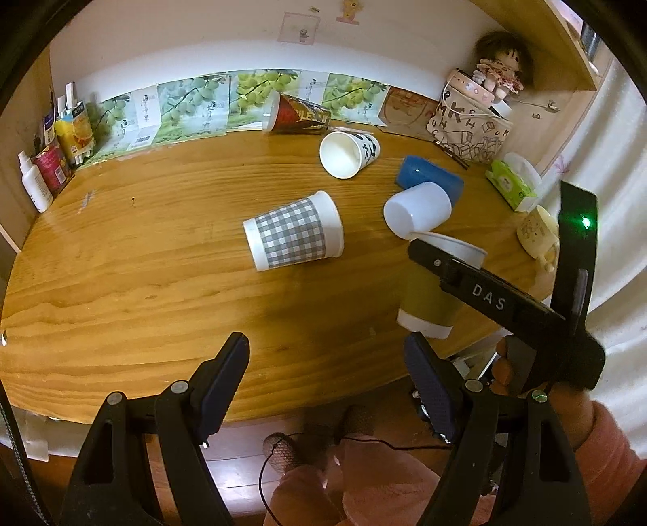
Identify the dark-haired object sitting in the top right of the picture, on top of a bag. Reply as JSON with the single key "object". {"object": "doll"}
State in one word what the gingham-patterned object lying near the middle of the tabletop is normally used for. drinking
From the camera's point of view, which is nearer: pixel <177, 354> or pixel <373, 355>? pixel <177, 354>
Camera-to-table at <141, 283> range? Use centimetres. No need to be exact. about 21 cm
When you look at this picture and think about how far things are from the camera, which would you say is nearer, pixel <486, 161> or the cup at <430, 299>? the cup at <430, 299>
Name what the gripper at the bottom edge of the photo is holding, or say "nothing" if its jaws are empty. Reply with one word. nothing
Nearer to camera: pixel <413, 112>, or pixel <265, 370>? pixel <265, 370>
